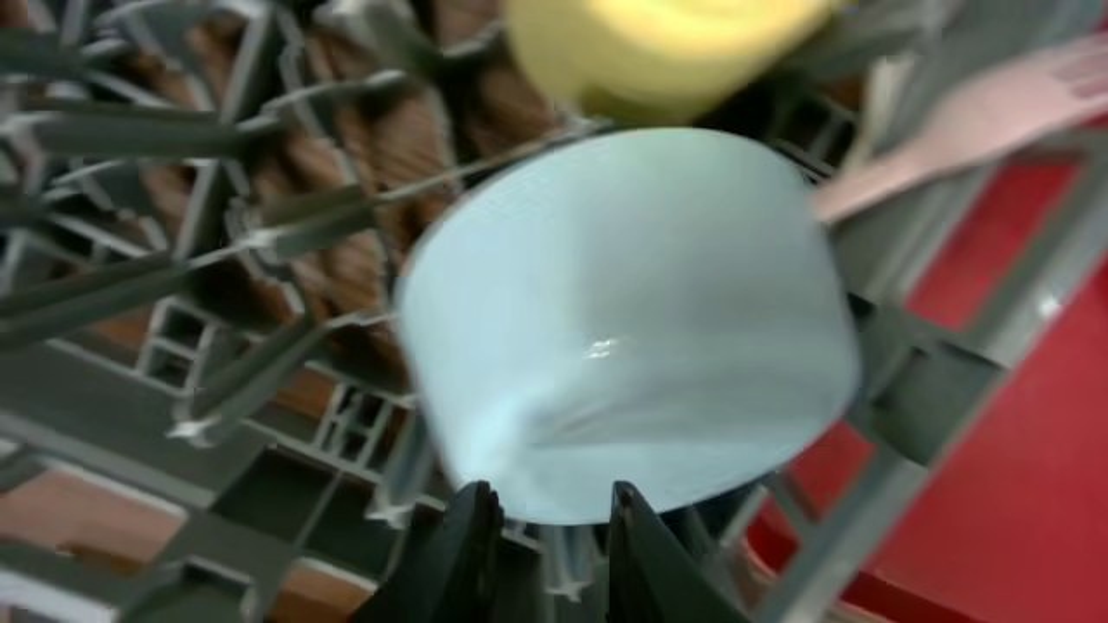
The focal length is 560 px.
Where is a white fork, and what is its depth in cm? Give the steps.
Position in the image: (1022, 104)
Edges: (950, 93), (978, 164)
Size in pixels = sqrt((978 - 950)^2 + (164 - 93)^2) = 76 px
Actual size ≈ 2.0 cm
Distance = focal length * actual size / size in pixels = 560 * 2.0 / 76 = 14.7 cm
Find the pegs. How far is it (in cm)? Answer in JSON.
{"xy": [572, 563], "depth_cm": 15.1}
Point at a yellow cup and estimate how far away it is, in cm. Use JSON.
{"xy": [658, 42], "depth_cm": 9.7}
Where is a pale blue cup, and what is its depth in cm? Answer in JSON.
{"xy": [641, 329], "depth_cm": 10.8}
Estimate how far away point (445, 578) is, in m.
0.063
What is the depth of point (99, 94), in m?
0.187
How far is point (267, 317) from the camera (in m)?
0.220
